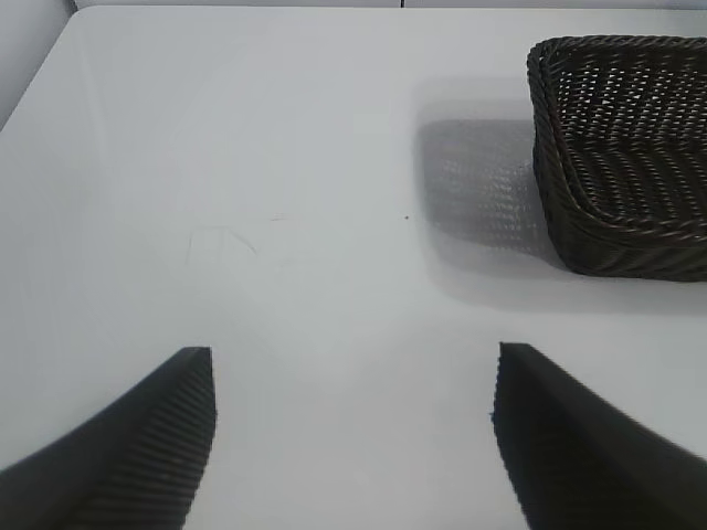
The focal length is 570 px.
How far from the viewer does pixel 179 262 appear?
43.1cm

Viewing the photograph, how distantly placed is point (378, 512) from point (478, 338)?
0.14 meters

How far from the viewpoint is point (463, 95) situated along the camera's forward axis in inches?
22.42

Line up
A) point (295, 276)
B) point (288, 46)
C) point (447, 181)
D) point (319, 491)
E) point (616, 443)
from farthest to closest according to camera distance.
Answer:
point (288, 46) → point (447, 181) → point (295, 276) → point (319, 491) → point (616, 443)

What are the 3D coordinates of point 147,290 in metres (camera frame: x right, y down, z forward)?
(-0.153, 0.029, 0.413)

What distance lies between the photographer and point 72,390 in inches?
14.24

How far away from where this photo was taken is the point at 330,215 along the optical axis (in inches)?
18.31

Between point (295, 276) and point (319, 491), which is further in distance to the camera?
point (295, 276)

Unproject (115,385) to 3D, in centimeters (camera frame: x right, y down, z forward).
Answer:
(-15.5, 8.6, 36.4)

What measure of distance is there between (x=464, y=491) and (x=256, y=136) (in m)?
0.35

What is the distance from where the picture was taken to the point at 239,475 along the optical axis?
333mm

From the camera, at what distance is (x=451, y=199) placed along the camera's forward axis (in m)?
0.48

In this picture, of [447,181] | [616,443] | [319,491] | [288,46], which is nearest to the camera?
[616,443]

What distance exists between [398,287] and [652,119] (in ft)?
0.91

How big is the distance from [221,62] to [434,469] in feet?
1.49

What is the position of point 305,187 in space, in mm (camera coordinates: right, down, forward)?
(-47, -55, 486)

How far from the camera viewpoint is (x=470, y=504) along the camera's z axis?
1.071 feet

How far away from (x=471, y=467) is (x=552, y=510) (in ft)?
0.85

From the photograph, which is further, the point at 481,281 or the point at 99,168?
the point at 99,168

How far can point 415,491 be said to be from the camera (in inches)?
12.98

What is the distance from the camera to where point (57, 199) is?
469 mm

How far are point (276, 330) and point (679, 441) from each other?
0.26m
